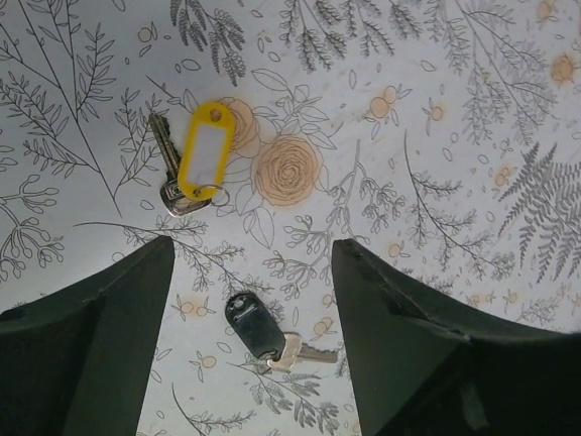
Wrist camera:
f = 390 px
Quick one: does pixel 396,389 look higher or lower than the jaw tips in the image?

Pixel 396,389 is lower in the image.

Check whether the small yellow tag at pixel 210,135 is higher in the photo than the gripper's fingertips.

Yes.

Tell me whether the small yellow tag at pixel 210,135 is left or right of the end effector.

Left, as far as I can tell.

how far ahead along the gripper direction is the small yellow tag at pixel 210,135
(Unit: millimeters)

Approximately 65 mm.

